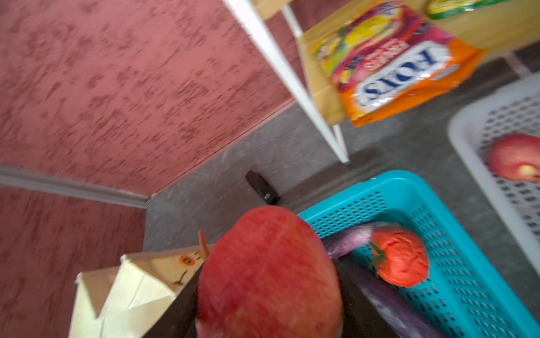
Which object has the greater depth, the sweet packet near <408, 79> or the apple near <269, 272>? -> sweet packet
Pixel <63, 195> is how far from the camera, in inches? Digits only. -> 24.2
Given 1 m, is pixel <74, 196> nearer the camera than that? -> Yes
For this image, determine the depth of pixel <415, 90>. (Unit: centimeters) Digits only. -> 21.2
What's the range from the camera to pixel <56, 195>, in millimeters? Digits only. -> 602
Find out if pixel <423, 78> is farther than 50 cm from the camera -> No
